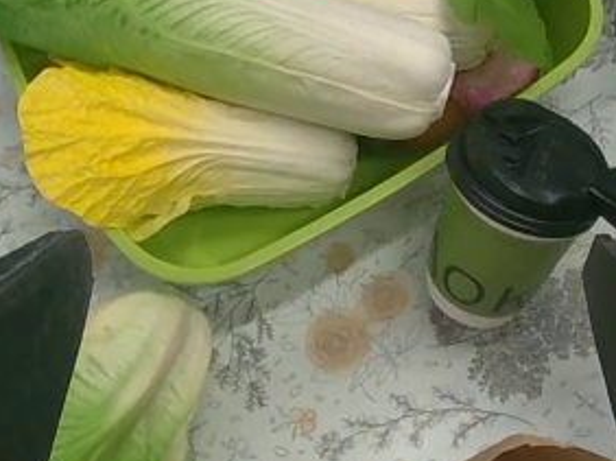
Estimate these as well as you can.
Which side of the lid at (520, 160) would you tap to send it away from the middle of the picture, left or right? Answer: left
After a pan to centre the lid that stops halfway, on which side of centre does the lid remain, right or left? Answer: right
